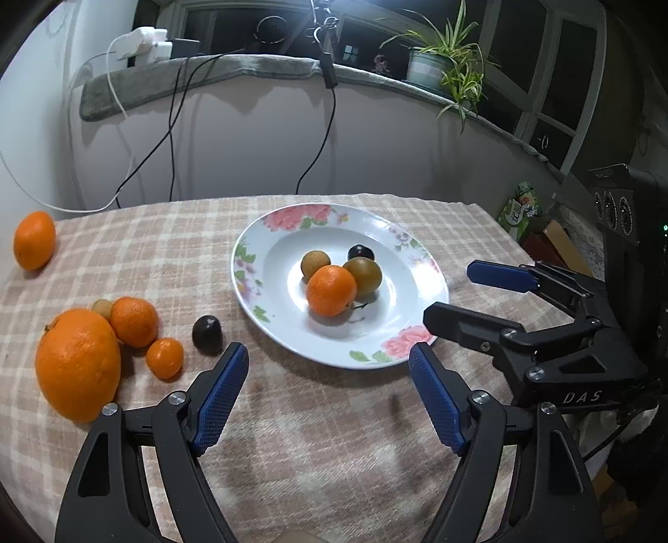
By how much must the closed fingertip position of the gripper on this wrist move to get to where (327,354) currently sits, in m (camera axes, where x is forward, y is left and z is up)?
(0.017, 0.001, -0.011)

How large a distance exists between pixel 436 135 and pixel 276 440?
2.037 feet

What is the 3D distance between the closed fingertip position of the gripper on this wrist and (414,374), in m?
0.05

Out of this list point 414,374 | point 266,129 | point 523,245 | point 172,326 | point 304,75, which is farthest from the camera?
point 523,245

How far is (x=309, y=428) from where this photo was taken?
136mm

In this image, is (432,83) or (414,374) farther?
(432,83)

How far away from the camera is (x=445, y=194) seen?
2.068 feet

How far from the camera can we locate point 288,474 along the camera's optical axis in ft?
0.37

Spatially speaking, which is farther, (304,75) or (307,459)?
(304,75)

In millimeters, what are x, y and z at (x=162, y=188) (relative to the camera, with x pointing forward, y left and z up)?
(398, 321, 173)

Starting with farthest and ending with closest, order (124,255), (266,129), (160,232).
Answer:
1. (266,129)
2. (160,232)
3. (124,255)

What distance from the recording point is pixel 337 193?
0.54m

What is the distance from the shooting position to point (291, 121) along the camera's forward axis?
15.64 inches

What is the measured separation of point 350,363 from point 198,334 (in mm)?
99

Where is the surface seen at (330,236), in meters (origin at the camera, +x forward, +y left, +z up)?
(0.257, -0.001, 0.042)

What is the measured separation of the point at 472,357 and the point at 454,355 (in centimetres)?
2.1

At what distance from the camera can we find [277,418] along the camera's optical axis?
13.7 centimetres

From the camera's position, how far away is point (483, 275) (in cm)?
18.1

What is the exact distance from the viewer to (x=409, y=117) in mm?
444

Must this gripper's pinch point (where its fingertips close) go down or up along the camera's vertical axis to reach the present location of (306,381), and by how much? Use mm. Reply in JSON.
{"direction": "down", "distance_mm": 33}

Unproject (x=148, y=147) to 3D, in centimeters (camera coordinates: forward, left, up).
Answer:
(32.9, 32.3, 23.3)

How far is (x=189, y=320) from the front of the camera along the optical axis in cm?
17.5

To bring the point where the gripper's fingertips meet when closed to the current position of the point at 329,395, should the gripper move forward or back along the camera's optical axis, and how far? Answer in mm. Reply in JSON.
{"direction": "forward", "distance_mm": 25}

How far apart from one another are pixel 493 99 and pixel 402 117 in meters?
1.47

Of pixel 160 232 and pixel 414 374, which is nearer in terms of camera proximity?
pixel 414 374

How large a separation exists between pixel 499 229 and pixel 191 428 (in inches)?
20.99

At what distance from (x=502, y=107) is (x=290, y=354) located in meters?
2.04
